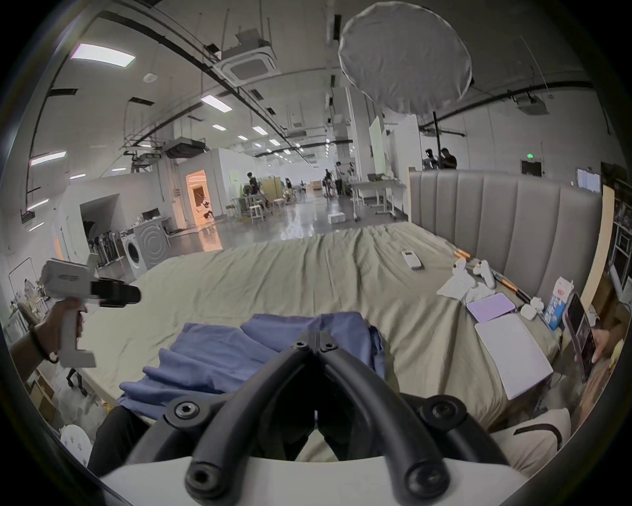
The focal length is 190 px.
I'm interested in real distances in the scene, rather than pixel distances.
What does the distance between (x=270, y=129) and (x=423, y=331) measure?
8766mm

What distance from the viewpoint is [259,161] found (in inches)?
282.47

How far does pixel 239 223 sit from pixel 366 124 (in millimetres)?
5152

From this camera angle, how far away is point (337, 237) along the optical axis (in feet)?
3.516

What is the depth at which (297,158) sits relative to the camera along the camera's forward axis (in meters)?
7.186

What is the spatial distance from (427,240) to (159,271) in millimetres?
1644

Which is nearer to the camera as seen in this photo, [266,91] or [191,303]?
[191,303]

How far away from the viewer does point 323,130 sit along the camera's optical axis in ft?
23.287

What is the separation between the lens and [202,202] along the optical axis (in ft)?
22.301

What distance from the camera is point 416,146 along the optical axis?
220.8cm

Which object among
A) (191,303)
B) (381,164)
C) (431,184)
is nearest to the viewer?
(191,303)

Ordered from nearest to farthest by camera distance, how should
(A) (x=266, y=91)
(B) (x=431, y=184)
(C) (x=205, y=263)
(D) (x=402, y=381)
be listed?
1. (D) (x=402, y=381)
2. (B) (x=431, y=184)
3. (C) (x=205, y=263)
4. (A) (x=266, y=91)

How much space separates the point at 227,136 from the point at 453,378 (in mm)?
9093

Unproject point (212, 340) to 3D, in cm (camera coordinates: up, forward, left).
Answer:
(-22.7, 40.7, 27.1)

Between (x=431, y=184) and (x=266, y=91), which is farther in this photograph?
(x=266, y=91)

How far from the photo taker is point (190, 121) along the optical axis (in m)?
5.095

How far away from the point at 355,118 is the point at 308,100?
2.975m

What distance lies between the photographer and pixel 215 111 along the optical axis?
5213mm

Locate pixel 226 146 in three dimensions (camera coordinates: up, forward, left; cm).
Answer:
(465.5, 670.9, 390.0)

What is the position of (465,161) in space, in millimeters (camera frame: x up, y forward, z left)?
(4035, 5826, -6551)

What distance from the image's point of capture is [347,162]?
710.0cm

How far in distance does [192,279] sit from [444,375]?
1010 mm

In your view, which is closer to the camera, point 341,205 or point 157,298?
point 157,298
